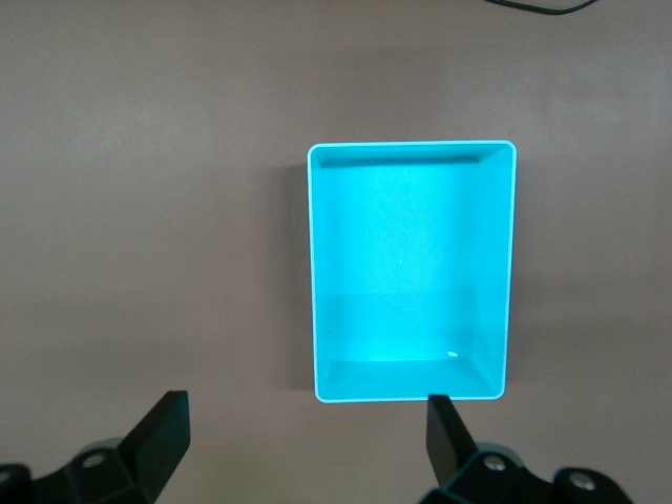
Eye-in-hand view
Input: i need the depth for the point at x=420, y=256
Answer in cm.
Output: 57.5 centimeters
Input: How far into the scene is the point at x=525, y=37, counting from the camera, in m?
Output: 0.532 meters
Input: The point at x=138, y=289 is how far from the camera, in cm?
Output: 58.9 centimeters
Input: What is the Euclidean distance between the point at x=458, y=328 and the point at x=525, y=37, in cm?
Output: 40.5 centimeters
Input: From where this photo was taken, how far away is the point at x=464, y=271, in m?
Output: 0.576 meters
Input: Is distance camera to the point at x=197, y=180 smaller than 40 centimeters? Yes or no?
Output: No
